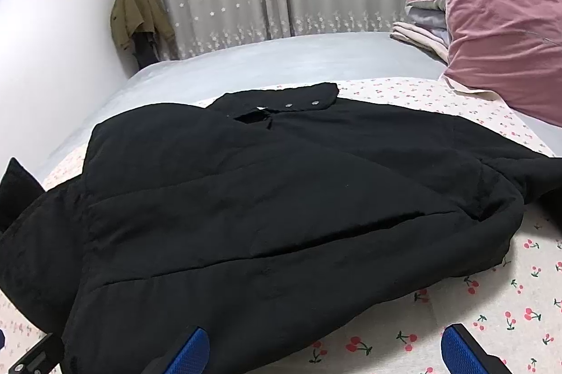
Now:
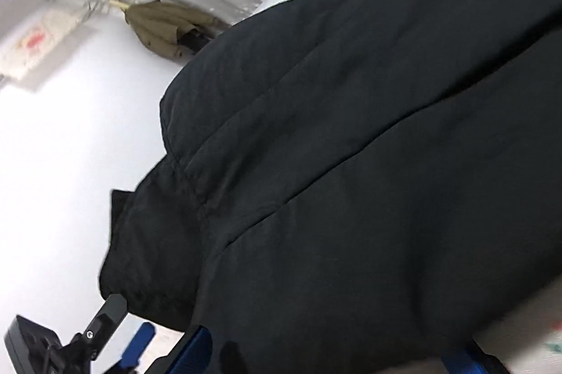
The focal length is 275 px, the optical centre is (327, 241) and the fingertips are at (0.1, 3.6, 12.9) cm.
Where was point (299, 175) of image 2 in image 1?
[164, 263]
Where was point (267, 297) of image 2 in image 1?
[125, 328]
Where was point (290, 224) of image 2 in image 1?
[152, 292]
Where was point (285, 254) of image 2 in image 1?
[143, 307]
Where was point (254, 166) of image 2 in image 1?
[138, 236]
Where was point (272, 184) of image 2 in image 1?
[145, 258]
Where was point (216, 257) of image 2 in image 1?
[95, 288]
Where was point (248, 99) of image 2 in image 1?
[154, 184]
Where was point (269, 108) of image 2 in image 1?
[164, 202]
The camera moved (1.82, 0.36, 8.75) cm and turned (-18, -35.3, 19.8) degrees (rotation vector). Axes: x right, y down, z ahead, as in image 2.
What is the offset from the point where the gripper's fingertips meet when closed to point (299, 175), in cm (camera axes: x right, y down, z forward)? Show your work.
Match in image 1: (164, 263)
Lens distortion: too large to triangulate
Depth by eye ≈ 13.1 cm
Right of the camera ≈ -1.3 cm
Down from the camera ≈ -3.3 cm
From the fingertips = (right, down, depth) − fingertips = (-1.3, -3.3, 13.1) − (0.1, 3.6, 12.9) = (-1.4, -6.9, 0.2) cm
Would closing now pinch that exact spot? no
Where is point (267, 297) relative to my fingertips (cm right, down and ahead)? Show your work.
Match in image 1: (125, 328)
Lens distortion: too large to triangulate
Depth by eye ≈ 12.3 cm
Right of the camera ≈ -2.8 cm
Down from the camera ≈ 2.6 cm
From the fingertips = (right, down, depth) − fingertips = (-2.8, 2.6, 12.3) − (0.1, 3.6, 12.9) = (-2.9, -1.0, -0.6) cm
Would closing now pinch that exact spot? maybe
